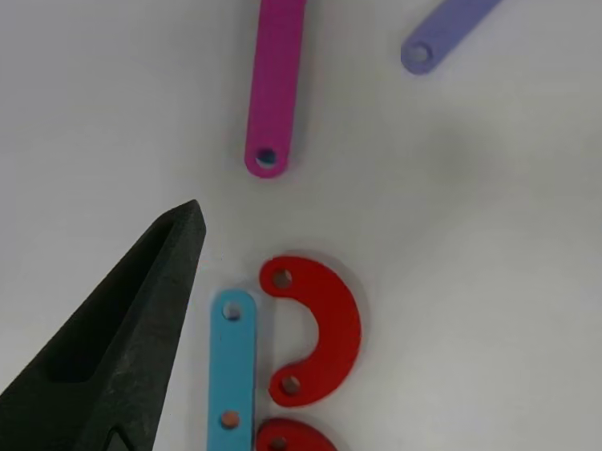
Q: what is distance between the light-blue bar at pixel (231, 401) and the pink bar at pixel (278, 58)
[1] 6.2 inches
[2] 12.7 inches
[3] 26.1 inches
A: 1
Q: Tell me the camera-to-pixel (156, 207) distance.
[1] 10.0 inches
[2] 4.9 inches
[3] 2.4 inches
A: 1
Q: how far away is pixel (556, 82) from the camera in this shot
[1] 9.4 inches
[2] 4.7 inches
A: 1
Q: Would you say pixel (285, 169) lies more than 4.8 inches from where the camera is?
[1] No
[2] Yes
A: 2
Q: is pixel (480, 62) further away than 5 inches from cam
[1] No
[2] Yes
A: 2
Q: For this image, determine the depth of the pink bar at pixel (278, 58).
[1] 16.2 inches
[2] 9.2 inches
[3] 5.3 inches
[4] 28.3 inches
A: 2
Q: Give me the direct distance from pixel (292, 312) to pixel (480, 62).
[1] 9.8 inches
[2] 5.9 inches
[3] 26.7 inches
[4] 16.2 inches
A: 2
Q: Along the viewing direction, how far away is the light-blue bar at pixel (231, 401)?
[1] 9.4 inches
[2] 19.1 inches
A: 1
